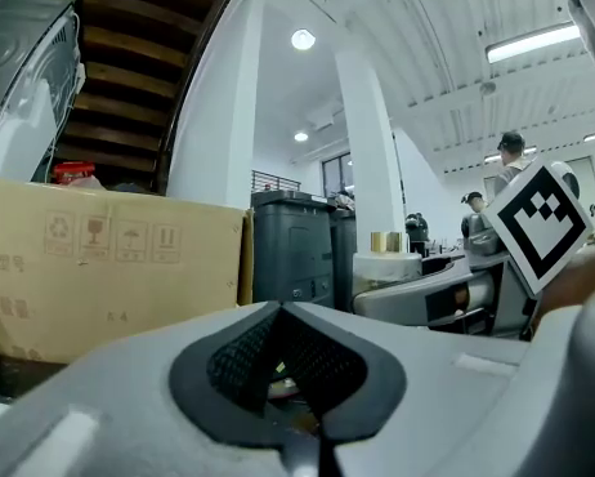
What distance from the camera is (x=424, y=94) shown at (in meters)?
1.870

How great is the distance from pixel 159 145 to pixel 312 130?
5585mm

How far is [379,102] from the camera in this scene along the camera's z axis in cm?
108.9

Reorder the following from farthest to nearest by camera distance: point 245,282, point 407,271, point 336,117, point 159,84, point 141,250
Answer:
1. point 336,117
2. point 159,84
3. point 245,282
4. point 141,250
5. point 407,271

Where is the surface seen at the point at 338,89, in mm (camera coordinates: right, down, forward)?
(1200, -3965, 4312)

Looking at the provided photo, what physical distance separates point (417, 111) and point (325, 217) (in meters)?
2.428

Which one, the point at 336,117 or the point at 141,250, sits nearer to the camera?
the point at 141,250

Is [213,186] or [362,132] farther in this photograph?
[362,132]

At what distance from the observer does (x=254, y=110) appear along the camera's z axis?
662 millimetres

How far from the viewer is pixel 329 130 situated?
5.965 m

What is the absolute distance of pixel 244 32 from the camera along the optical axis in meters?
0.624

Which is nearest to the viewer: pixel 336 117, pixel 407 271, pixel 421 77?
pixel 407 271

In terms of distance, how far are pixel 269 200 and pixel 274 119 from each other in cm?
575.2

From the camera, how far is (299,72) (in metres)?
3.698

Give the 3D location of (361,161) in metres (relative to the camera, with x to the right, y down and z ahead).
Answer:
(0.415, -0.477, 1.154)

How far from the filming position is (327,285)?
1.089 meters

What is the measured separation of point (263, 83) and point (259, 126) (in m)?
1.726

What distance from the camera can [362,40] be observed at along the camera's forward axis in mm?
1156

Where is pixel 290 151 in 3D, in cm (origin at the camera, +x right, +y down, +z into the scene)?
(-23.7, -340.3, 709.9)

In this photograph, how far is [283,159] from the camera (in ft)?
23.690

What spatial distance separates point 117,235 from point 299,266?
769 millimetres

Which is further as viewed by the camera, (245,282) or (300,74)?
(300,74)

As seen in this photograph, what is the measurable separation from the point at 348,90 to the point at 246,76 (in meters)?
0.897
